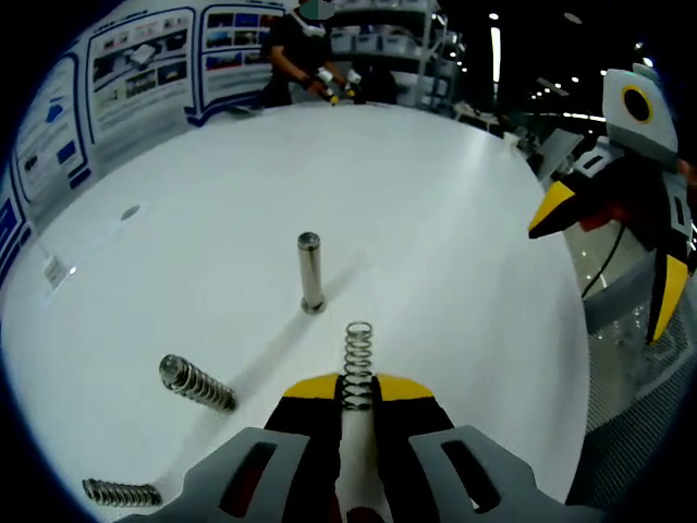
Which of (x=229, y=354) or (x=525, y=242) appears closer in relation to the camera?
(x=229, y=354)

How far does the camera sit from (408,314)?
15.4cm

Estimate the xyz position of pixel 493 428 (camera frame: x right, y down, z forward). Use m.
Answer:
(0.086, 0.099, 0.095)

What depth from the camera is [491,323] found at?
0.15 meters

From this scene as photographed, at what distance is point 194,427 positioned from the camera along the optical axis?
0.08m

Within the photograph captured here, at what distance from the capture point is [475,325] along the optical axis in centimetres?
15.0

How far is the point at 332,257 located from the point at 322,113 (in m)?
0.79

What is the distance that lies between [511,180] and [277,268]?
0.53 m

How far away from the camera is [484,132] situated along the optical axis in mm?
1037

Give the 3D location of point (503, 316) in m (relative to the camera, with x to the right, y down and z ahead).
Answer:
(0.123, 0.040, 0.156)

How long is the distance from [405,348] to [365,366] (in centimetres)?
2.9

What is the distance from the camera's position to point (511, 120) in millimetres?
3520

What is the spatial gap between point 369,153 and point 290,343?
0.37m

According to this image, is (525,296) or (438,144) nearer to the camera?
(525,296)

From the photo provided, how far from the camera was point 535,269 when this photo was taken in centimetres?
20.1

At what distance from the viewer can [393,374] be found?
123 mm

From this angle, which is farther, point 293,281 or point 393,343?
point 293,281

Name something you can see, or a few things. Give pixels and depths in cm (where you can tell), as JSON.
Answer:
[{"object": "loose-looking coil", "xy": [123, 493]}, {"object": "small coiled steel spring", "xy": [357, 347], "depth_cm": 13.1}, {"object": "bare upright metal pin", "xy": [310, 272], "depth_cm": 12.4}]
